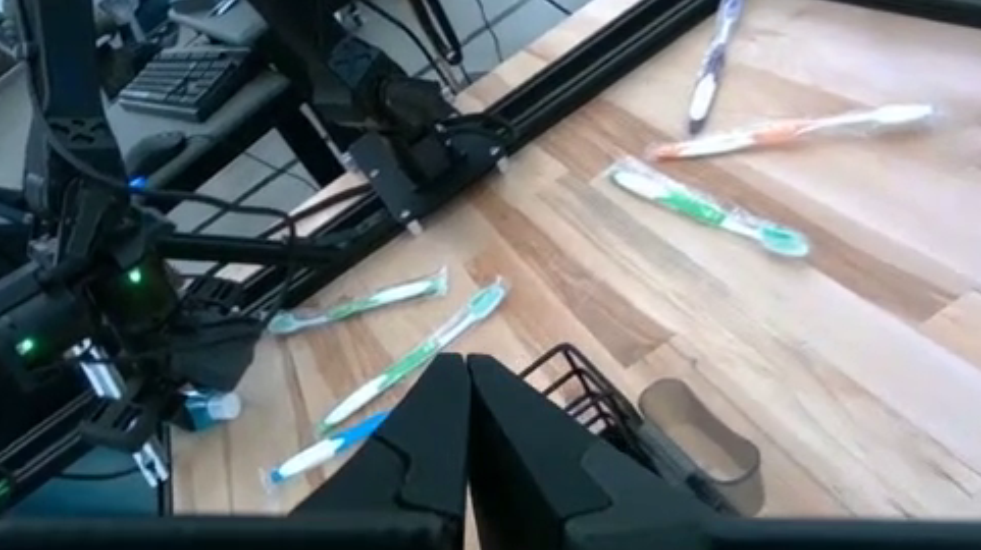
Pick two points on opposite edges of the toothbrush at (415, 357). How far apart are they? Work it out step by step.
Real size ≈ 18.8 cm
Edges: (322, 433), (504, 286)
Size in pixels = √((504 - 322)² + (433 - 286)²) = 234 px
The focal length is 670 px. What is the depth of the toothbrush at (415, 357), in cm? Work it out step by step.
Distance from the camera = focal length · real size / size in pixels = 670 · 18.8 / 234 = 53.8 cm
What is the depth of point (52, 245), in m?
0.458
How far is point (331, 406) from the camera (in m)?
0.550
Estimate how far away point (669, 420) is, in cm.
29.4
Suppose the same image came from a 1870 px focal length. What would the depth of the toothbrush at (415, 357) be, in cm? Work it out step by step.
Distance from the camera = focal length · real size / size in pixels = 1870 · 18.8 / 234 = 150.2 cm
